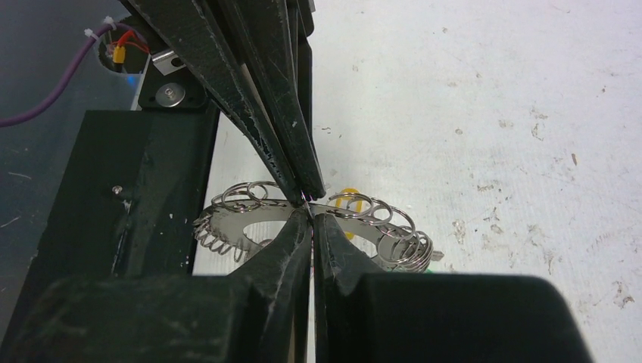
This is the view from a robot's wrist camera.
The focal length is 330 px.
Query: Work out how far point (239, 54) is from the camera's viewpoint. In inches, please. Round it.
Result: 4 in
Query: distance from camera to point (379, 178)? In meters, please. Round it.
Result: 0.30 m
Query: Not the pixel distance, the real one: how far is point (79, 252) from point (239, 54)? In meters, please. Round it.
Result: 0.27 m
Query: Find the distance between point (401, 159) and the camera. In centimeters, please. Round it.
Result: 31 cm
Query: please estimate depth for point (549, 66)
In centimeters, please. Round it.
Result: 36 cm
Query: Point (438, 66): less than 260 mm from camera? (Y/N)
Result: N
